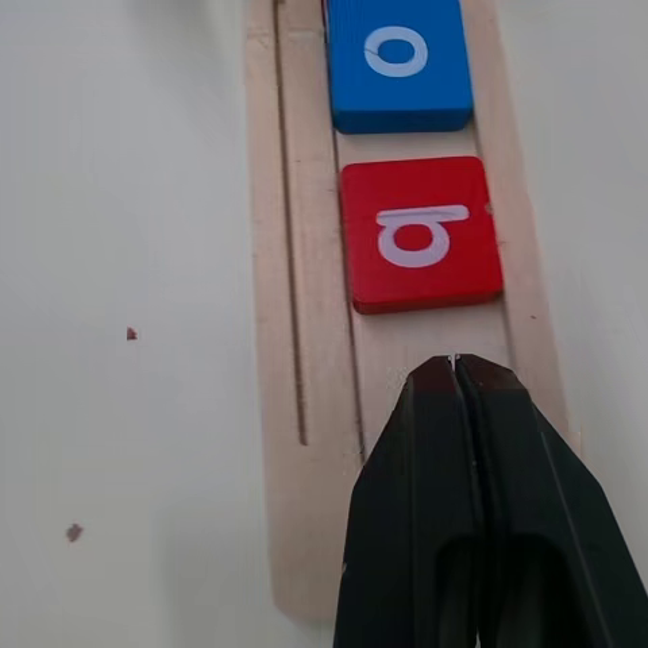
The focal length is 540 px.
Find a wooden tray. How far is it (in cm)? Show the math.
Pixel: (334, 365)
Edges: (256, 312), (545, 295)
Size in the image = sqrt((545 - 256)**2 + (312 - 295)**2) = 289 px
Physical size ~ 6.7 cm
Distance = focal length * physical size / size in the image = 540 * 6.7 / 289 = 12.5 cm
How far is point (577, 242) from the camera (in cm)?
12.9
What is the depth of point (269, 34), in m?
0.14
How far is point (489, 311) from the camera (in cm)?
12.2
